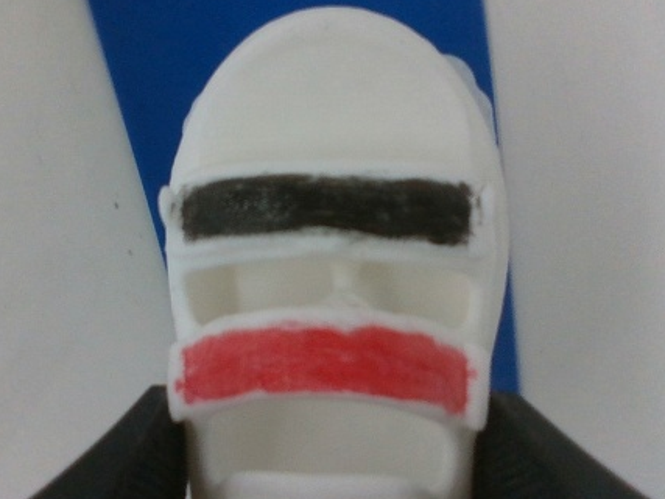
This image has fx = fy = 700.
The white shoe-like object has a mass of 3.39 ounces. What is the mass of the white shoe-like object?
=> Its mass is 3.39 ounces.
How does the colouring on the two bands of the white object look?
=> It looks uneven and hand-coloured, with rough edges.
Quick one: the spot at pixel (645, 270) or the black strap at (326, 209), which is farther out from the camera?
=> The spot at pixel (645, 270)
Given 6 centimeters, is the spot at pixel (235, 128) nearer the camera than that? Return a boolean.
=> False
Tell me the distance between the camera and the shoe at (330, 283).
=> Around 9.5 centimeters
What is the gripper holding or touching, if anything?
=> The white shoe-like object appears to be between the gripper's dark fingers.
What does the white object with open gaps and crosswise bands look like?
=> A small sandal or shoe
Please compare the red strap at (324, 367) and the spot at pixel (140, 360) and say which is nearer to the camera.
=> The red strap at (324, 367)
